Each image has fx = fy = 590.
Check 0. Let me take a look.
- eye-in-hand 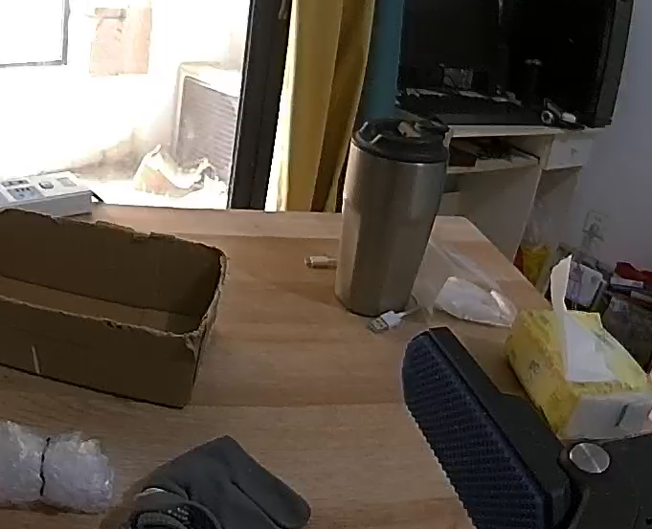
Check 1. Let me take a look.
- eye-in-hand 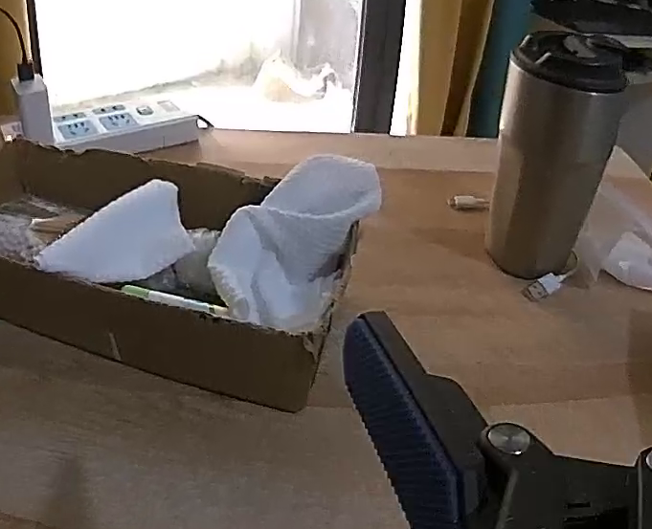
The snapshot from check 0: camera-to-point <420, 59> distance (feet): 6
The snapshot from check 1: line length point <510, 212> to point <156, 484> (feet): 1
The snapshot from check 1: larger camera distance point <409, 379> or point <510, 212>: point <510, 212>
